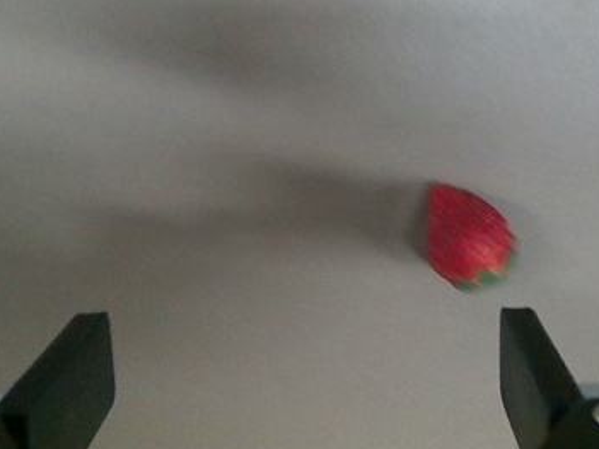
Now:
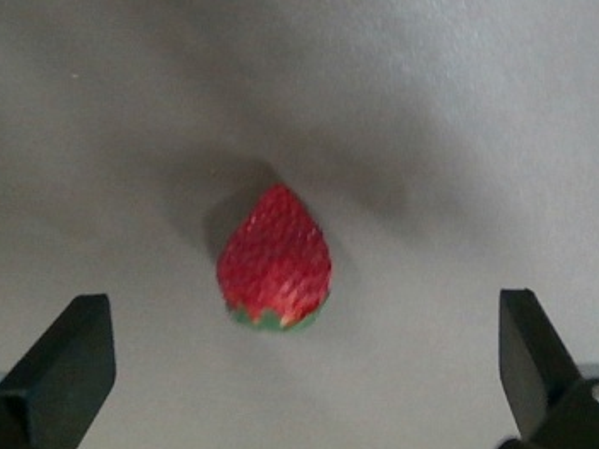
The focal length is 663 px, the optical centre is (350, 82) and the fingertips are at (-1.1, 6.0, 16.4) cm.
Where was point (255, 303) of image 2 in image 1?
[467, 270]
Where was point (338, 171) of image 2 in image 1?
[486, 160]
